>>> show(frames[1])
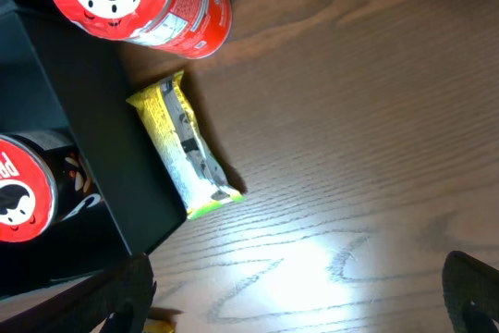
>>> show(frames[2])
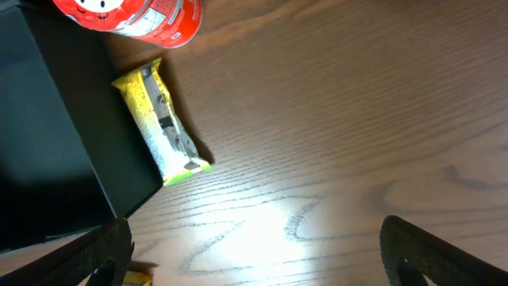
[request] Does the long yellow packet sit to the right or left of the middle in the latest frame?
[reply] left
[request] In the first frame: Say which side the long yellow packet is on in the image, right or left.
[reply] left
